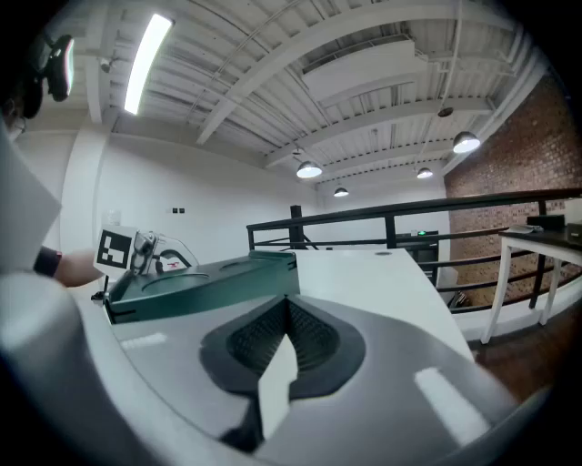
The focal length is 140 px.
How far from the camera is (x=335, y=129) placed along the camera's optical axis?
85.42 inches

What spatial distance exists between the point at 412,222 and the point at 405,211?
3961 millimetres

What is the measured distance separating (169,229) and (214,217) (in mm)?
757

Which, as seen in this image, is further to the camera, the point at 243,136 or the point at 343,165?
the point at 343,165

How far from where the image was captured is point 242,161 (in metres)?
2.71

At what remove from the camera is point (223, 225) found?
2.34 metres

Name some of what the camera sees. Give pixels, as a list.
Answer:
- box [200, 282]

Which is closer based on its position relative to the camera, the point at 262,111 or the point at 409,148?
the point at 262,111

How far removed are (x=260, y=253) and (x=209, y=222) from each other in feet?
7.30

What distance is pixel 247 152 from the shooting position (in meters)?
2.81

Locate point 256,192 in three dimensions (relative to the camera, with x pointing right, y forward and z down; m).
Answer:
(-0.784, 3.008, -0.860)

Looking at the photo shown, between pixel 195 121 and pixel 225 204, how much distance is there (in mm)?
1584

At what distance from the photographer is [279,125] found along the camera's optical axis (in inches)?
85.27

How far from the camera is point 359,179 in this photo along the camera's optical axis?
4348mm

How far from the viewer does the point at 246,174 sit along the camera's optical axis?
281.2cm

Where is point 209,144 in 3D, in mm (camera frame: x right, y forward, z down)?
(-1549, 2127, -1631)

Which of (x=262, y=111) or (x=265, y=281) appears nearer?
(x=265, y=281)

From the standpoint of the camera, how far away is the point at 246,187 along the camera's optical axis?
2.81m
